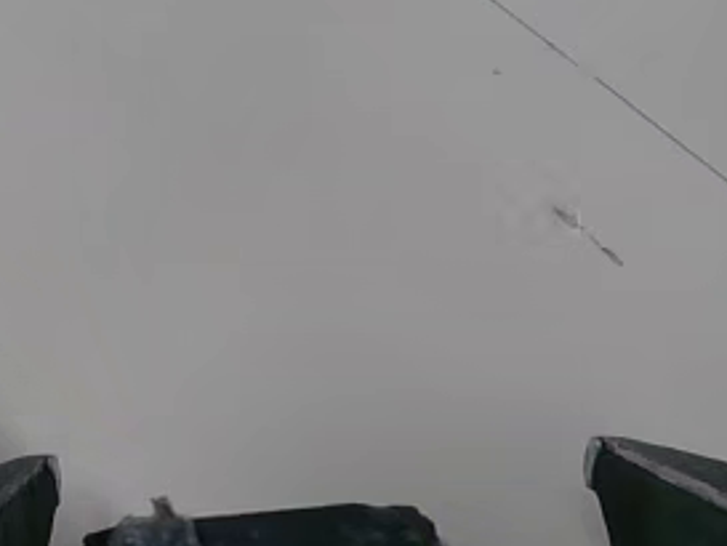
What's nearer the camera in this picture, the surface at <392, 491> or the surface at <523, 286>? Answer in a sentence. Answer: When the surface at <392, 491> and the surface at <523, 286> are compared by distance to the camera, the closer is the surface at <392, 491>.
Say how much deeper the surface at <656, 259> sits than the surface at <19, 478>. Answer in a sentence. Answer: The additional distance from the camera to the surface at <656, 259>, beyond the surface at <19, 478>, is 2.4 inches.
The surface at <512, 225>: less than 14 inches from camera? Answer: Yes
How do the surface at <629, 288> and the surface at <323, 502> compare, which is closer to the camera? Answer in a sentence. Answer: Between the surface at <629, 288> and the surface at <323, 502>, the one more in the foreground is the surface at <323, 502>.
